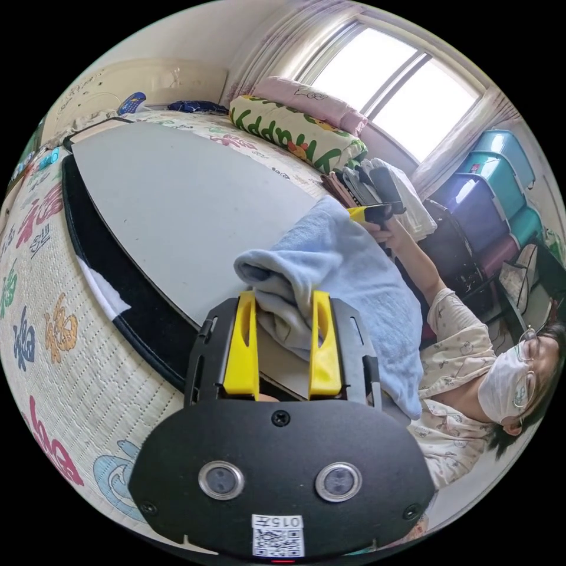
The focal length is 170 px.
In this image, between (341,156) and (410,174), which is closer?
(341,156)

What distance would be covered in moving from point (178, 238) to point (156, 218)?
0.065m

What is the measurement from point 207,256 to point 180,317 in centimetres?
9.5

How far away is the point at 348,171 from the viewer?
685 millimetres

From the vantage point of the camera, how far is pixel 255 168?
46.7 cm

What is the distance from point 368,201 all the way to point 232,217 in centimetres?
70.9

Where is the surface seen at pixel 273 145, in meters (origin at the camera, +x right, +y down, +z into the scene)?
(-0.086, -1.058, 0.949)

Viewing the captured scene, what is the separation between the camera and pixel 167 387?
0.410 feet

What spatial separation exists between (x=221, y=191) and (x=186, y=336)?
0.314 metres

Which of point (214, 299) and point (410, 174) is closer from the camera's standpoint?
point (214, 299)

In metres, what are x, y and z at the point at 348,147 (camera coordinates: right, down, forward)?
(0.431, -0.959, 0.832)

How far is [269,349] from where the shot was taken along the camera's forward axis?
0.186 metres

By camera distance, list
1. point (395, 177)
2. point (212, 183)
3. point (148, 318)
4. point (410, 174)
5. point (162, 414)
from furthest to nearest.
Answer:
point (410, 174) → point (395, 177) → point (212, 183) → point (148, 318) → point (162, 414)

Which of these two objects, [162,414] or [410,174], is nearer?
[162,414]

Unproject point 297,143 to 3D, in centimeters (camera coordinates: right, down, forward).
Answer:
(8.9, -103.3, 90.8)

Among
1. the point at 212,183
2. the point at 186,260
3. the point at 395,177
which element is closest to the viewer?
the point at 186,260

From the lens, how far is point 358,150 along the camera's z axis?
33.56 inches

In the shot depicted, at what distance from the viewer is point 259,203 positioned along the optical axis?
1.142 feet

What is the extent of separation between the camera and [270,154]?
2.312 ft

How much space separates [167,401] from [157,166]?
49.6 cm

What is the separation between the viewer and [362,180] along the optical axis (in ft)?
2.210

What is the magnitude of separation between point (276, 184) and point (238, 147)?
37.5 centimetres

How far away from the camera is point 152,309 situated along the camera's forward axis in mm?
150
